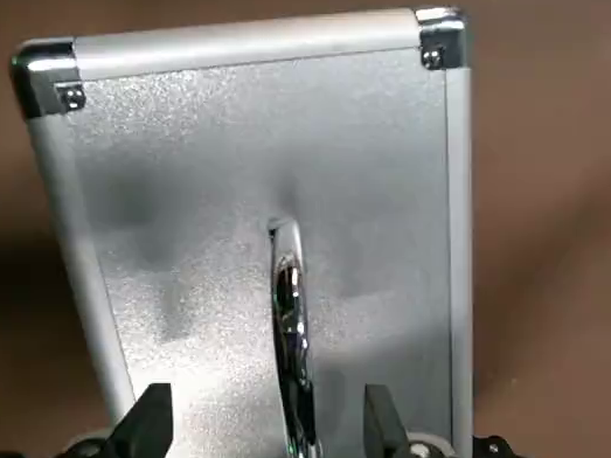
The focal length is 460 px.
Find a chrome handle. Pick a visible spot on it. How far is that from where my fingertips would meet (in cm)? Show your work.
Where the fingertips would meet: at (270, 401), depth ≈ 15.6 cm
Chrome handle: at (287, 270), depth ≈ 15.1 cm
Forward = object depth − fingertip depth = 15.1 − 15.6 = -0.5 cm
Right of the fingertips ≈ 0.6 cm
Down from the fingertips ≈ -4.5 cm
Straight-line distance = √(forward² + right² + down²) = √((-0.5)² + 0.6² + (-4.5)²) = 4.6 cm
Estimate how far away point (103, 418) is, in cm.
34.4
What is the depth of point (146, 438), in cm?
12.3
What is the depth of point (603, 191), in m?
0.362
